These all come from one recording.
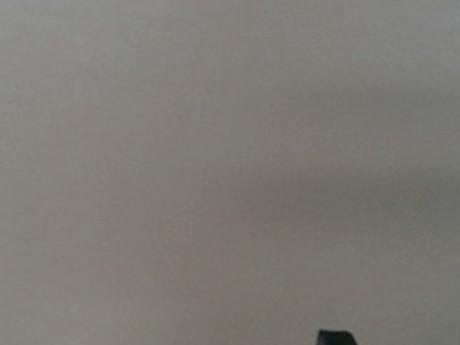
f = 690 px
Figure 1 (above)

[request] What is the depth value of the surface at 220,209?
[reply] 25in
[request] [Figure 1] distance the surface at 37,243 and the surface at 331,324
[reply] 11in
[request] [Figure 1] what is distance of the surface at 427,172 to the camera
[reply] 26in
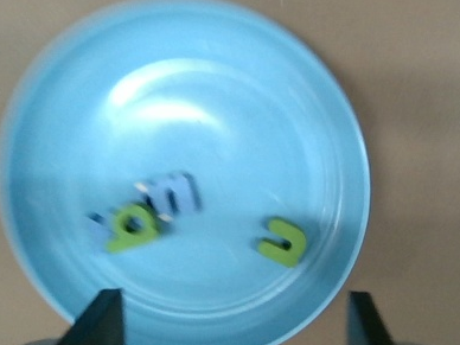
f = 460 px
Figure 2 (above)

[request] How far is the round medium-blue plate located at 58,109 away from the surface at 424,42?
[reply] 8in
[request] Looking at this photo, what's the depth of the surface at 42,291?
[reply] 10in
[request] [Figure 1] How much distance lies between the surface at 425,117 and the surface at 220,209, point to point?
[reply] 8in
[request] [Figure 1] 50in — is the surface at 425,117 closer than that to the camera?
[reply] yes
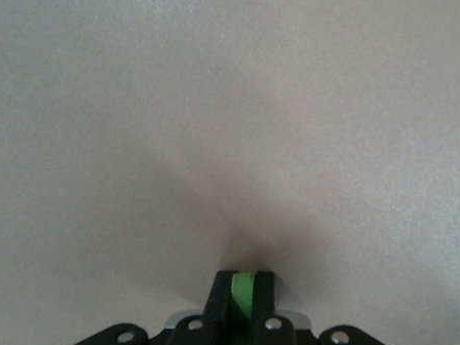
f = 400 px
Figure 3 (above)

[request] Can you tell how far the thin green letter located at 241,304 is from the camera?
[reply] 6in
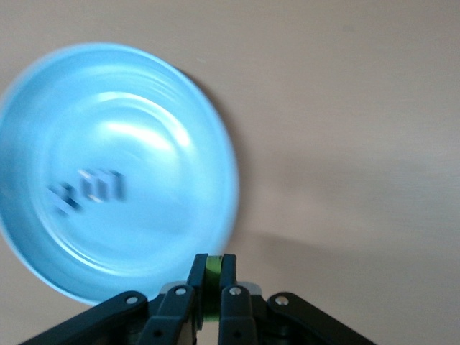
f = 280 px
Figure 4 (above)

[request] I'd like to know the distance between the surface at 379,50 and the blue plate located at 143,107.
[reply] 7in
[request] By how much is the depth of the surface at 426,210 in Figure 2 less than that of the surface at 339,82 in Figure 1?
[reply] 14in
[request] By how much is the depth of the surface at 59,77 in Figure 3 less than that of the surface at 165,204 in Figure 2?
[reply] 4in
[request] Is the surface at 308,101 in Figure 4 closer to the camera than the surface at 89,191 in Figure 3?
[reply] no
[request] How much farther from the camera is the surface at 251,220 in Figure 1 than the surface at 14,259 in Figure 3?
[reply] 19in
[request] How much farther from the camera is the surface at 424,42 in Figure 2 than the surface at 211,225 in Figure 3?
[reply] 3in
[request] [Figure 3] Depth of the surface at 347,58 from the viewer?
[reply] 6in
